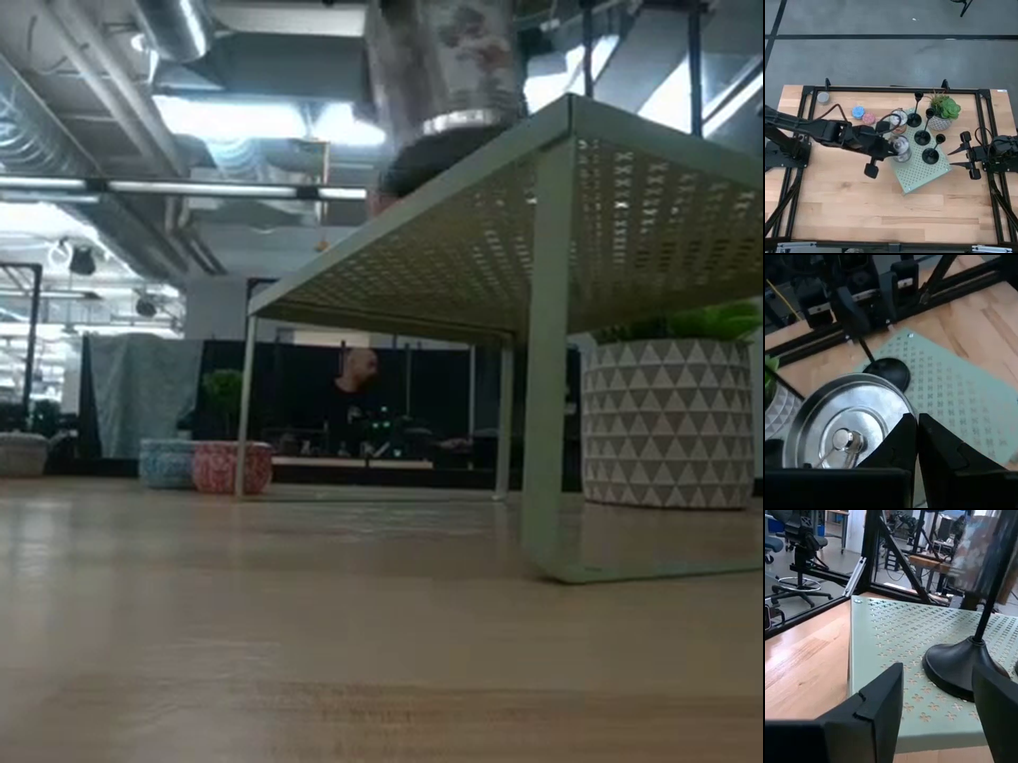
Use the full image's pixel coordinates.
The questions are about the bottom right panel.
What is the depth value of the surface at (808,544)? In millimetres, please. Tell me briefly.
Looks like 791 millimetres.
How far does the surface at (847,614) sit from the surface at (1008,712)? In millimetres, please. Tell me briefly.
Around 555 millimetres.
I wonder if the surface at (990,705) is further away from the camera than the surface at (806,700).
No
Which is closer to the camera if you compare the surface at (847,614) and the surface at (806,676)? Tell me briefly.
Should be the surface at (806,676).
